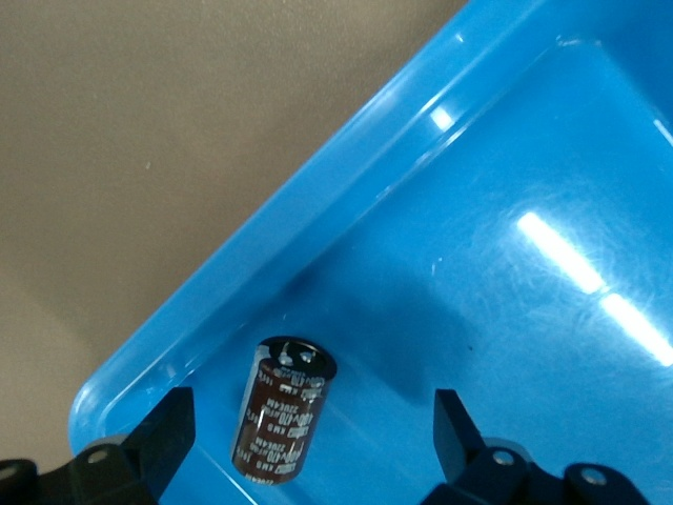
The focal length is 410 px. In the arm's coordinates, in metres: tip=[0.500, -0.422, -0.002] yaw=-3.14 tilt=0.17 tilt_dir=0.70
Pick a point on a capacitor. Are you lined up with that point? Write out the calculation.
Capacitor: pixel (292, 372)
Where the gripper would land: (314, 411)
Error right in the picture ≈ -0.002 m
Error up in the picture ≈ 0.028 m
Picture right, in the arm's axes = (cos(yaw), sin(yaw)) = (cos(-3.14), sin(-3.14)) = (-1.000, -0.002)
Picture up, in the arm's axes = (-sin(yaw), cos(yaw)) = (0.002, -1.000)
Move = error right · picture right + error up · picture up = -0.002 · (-1.000, -0.002) + 0.028 · (0.002, -1.000) = (0.002, -0.028) m
New position = tip + move = (0.500, -0.422) + (0.002, -0.028) = (0.502, -0.450) m
Distance to move = √(0.002² + (-0.028)²) = 0.028 m
Lined up (within 0.02 m)? 0.028 ≥ 0.02, so no
